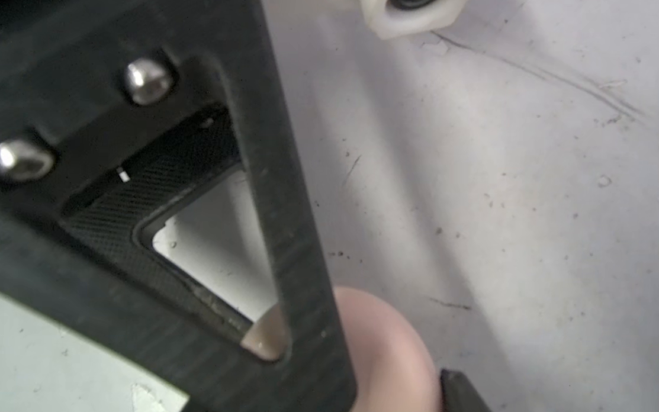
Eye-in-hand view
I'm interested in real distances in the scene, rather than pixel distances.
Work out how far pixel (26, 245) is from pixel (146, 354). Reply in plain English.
A string stretched from pixel (26, 245) to pixel (146, 354) would measure 23 millimetres.
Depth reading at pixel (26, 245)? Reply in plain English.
Pixel (26, 245) is at a depth of 58 millimetres.
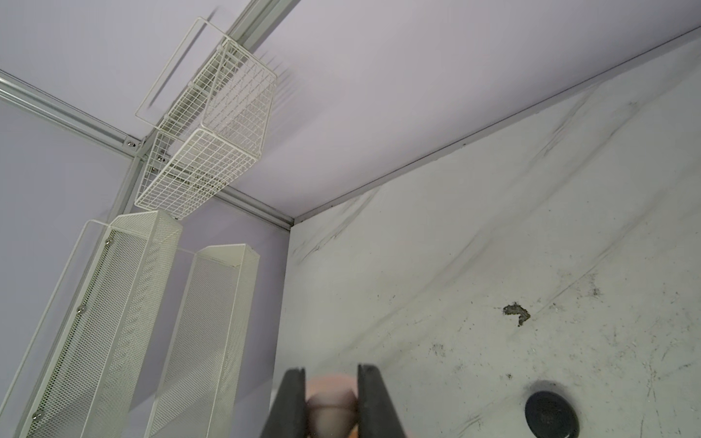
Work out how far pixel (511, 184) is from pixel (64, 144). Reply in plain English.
A string stretched from pixel (511, 184) to pixel (64, 144) would measure 794 millimetres.
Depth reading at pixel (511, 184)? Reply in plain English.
Pixel (511, 184) is at a depth of 511 millimetres.
